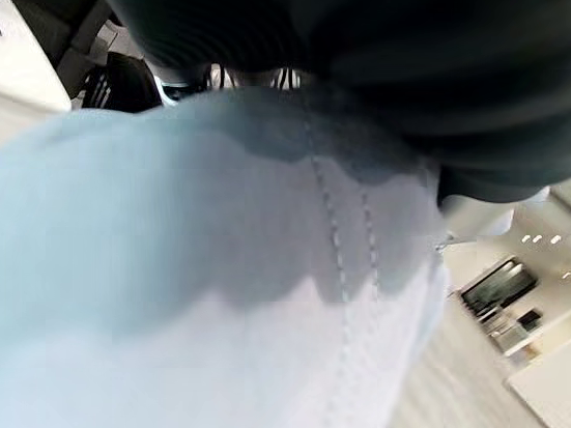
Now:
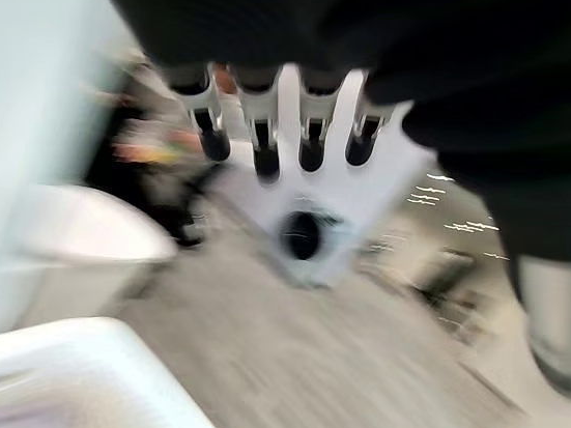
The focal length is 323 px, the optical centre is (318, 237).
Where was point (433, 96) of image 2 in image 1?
on the gripper
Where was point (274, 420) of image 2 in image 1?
hidden
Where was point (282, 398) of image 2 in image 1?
hidden
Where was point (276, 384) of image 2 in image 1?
hidden
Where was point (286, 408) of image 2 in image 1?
hidden
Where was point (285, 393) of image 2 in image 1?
hidden
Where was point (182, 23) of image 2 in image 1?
on the gripper
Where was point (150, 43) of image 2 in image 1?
on the gripper
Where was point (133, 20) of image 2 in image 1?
on the gripper
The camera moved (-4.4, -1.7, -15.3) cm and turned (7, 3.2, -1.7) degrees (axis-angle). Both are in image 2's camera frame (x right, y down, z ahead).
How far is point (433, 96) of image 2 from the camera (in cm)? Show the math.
Same point in image 1: it moves with the camera, so can't triangulate
Depth ≈ 6.9 cm
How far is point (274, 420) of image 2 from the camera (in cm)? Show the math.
Same point in image 1: hidden, so can't triangulate
Depth ≈ 122.1 cm
